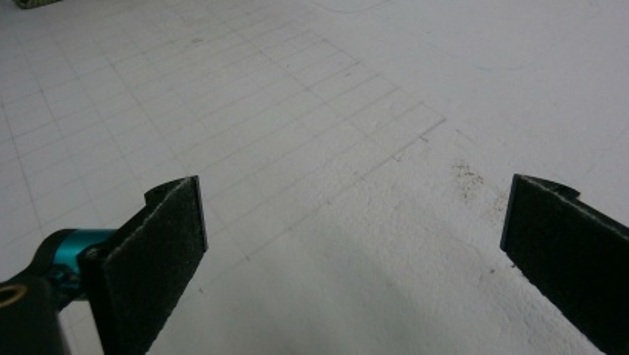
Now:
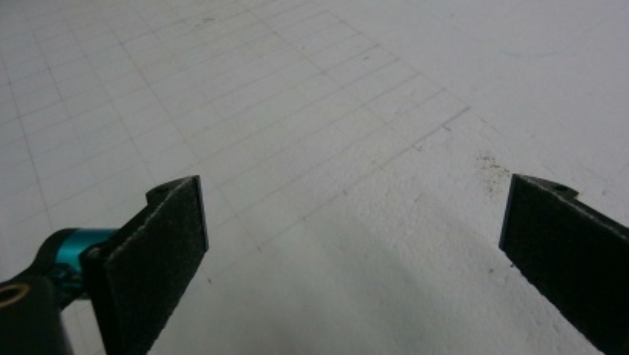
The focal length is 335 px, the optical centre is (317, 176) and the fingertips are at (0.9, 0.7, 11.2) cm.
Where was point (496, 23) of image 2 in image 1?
[469, 40]
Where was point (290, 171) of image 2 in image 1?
[277, 183]
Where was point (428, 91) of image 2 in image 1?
[406, 104]
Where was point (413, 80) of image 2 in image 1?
[392, 95]
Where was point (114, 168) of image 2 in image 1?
[106, 184]
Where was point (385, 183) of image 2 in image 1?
[367, 193]
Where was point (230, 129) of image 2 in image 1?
[219, 145]
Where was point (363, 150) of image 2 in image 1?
[346, 162]
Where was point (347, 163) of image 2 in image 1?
[331, 175]
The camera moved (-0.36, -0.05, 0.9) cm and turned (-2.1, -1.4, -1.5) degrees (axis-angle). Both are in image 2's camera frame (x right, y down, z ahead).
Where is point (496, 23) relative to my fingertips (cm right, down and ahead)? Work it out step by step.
In image 1: (469, 40)
Lens distortion: small
Without the rotation = (469, 40) rotated by (2.1, 1.4, 1.5) degrees = (485, 28)
Parallax in x = 485 − 496 = -11 px
Pixels from centre = 485 − 317 = 168 px
Depth = (focal length × move right − pixels from centre × move ahead) / parallax = (335 × (-0.36) − 168 × 0.9) / (-11) = (-120.6 − 151.2) / (-11) = -271.8 / (-11) = 24.7 cm
Right of the camera ≈ 13.4 cm
Down from the camera ≈ -11.4 cm
Offset = (right, down, depth) − fingertips = (13.4, -11.4, 24.7) − (0.9, 0.7, 11.2) = (12.5, -12.1, 13.5) cm
Between the fingers? no
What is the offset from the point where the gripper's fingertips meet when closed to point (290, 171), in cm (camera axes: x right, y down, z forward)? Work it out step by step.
In image 1: (277, 183)
Lens distortion: small
Without the rotation = (277, 183) rotated by (2.1, 1.4, 1.5) degrees = (285, 170)
Parallax in x = 285 − 290 = -5 px, too small to triangulate
Depth by eye ≈ 16.7 cm
Right of the camera = (x − centre x) × depth / focal length = (290 − 317) × 16.7 / 335 = -1.3 cm
Down from the camera = (y − centre y) × depth / focal length = (171 − 176) × 16.7 / 335 = -0.2 cm
Offset = (right, down, depth) − fingertips = (-1.3, -0.2, 16.7) − (0.9, 0.7, 11.2) = (-2.2, -0.9, 5.5) cm
Between the fingers? no
